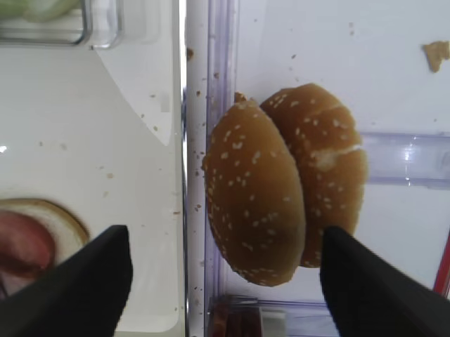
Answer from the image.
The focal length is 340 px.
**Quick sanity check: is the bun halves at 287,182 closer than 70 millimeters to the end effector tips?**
Yes.

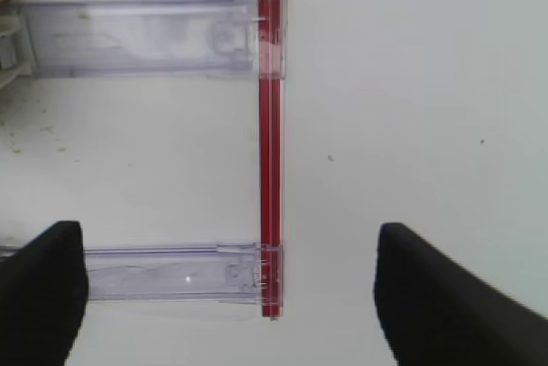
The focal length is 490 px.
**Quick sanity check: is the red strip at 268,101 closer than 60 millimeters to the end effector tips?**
No.

